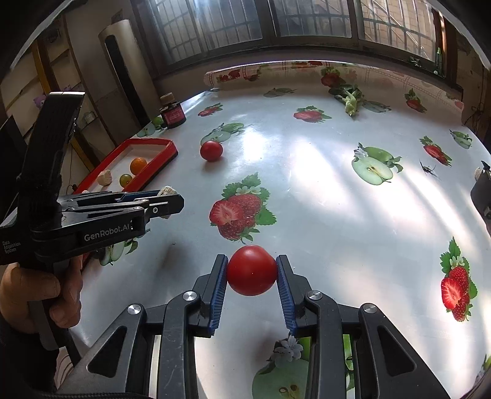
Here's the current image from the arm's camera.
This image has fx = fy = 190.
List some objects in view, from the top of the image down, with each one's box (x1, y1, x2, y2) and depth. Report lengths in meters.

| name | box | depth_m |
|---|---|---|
| green vegetable | [342, 91, 358, 117] | 0.301 |
| dark glass bottle | [160, 93, 186, 129] | 0.400 |
| red tray | [74, 138, 178, 194] | 0.342 |
| orange fruit | [130, 157, 147, 176] | 0.285 |
| garlic bulb | [97, 169, 112, 186] | 0.304 |
| green tomato | [119, 174, 133, 188] | 0.274 |

